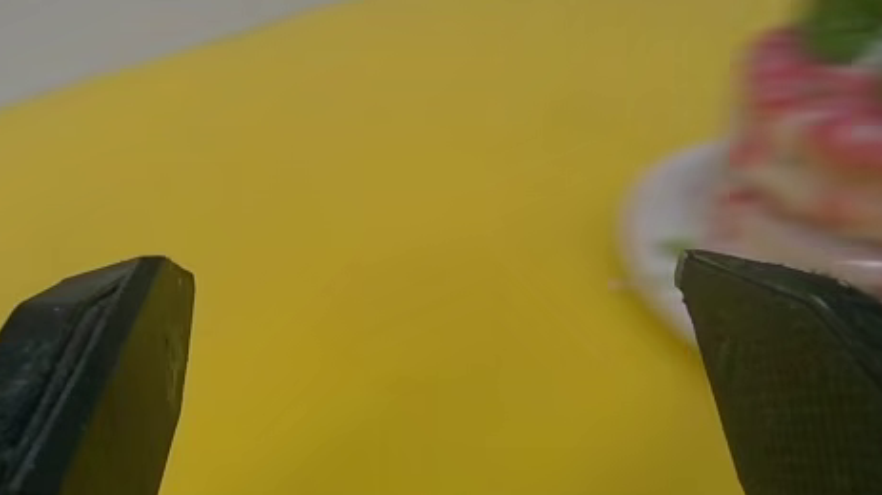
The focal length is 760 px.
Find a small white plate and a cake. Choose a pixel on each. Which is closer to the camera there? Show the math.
Small white plate: at (671, 198), depth ≈ 23.2 cm
Cake: at (848, 170), depth ≈ 17.6 cm
Compare the depths: 17.6 < 23.2
Answer: cake
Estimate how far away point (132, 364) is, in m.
0.073
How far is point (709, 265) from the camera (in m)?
0.092
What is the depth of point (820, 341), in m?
0.070
